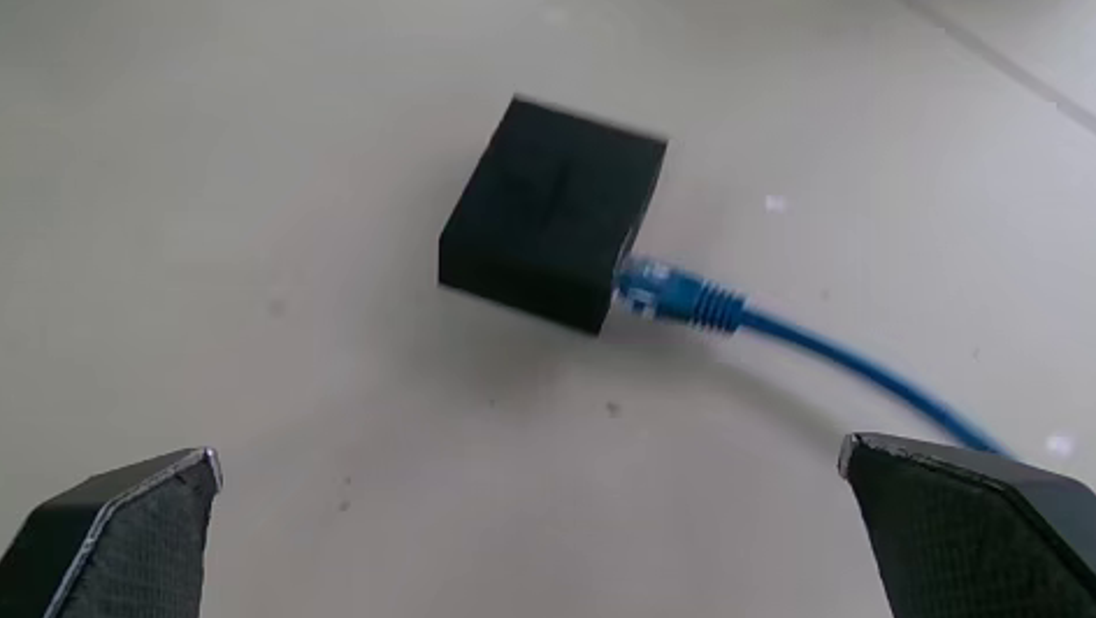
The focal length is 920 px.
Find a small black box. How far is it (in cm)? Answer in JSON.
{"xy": [542, 228], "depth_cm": 22.4}
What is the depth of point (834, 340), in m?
0.229
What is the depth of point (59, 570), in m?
0.068
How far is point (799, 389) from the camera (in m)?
0.220
